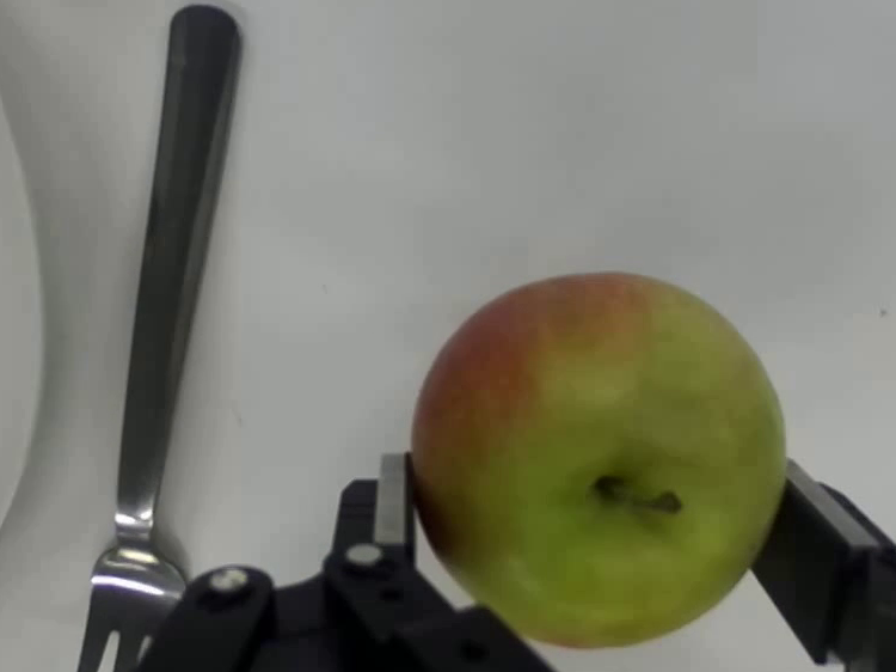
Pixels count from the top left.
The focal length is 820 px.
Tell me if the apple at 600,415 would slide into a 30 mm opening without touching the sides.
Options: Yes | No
No
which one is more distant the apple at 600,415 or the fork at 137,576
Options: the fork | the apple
the fork
